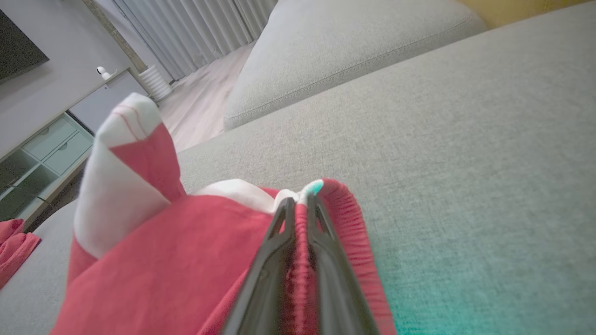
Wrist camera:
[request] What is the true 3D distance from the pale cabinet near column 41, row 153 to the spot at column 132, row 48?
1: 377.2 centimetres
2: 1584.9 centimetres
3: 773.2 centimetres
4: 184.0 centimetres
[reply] 4
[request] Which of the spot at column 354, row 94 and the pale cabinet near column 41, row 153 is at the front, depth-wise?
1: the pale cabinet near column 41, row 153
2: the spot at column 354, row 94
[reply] 2
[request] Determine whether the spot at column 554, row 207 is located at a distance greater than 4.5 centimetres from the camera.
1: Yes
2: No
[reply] 1
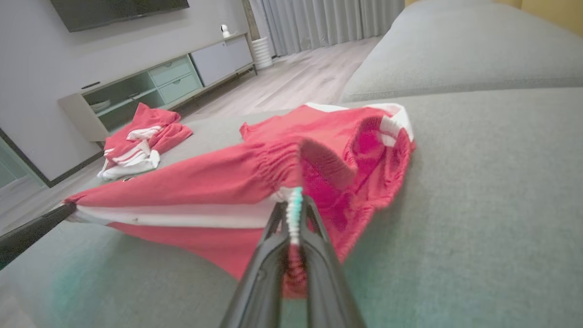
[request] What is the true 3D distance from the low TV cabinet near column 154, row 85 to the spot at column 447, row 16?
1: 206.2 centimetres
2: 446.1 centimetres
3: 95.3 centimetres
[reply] 1
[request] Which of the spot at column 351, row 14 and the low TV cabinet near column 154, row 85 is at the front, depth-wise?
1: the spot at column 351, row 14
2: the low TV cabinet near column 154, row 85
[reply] 2
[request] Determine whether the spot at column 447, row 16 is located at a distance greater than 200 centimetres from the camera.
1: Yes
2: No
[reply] 2
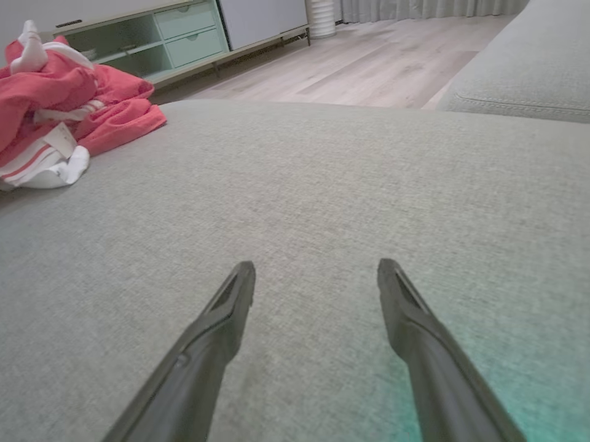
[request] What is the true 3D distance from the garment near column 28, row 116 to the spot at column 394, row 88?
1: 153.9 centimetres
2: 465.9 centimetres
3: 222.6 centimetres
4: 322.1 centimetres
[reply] 1
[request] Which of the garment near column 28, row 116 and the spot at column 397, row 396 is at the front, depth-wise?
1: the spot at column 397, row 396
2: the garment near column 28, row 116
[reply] 1
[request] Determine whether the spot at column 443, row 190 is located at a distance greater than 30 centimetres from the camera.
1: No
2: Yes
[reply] 1
